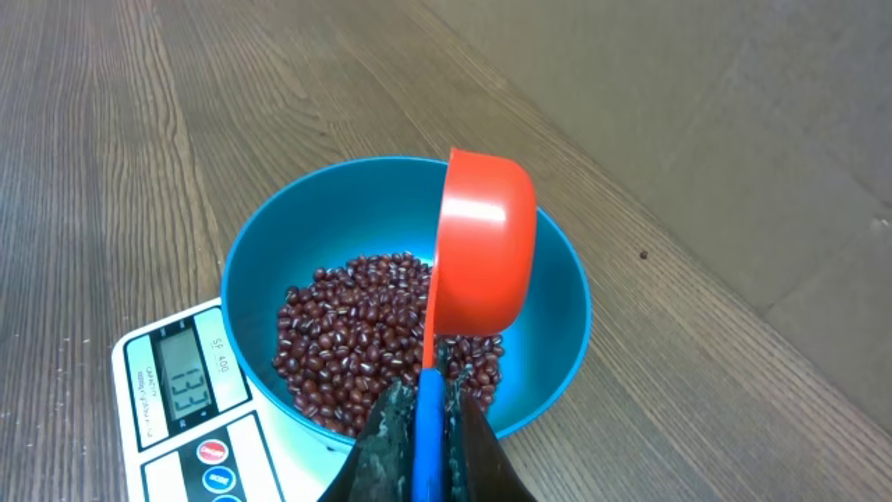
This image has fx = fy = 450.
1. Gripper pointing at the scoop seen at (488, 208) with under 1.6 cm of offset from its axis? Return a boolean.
false
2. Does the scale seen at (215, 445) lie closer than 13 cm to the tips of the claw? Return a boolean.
false
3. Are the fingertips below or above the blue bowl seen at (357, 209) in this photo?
below
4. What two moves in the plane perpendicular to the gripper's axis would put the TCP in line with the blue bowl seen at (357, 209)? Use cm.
left 5 cm, down 2 cm
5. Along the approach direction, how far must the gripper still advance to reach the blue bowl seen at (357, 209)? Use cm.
roughly 19 cm
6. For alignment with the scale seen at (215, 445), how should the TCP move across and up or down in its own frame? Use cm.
left 11 cm, down 11 cm
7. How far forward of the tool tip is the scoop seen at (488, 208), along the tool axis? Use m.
roughly 0.05 m
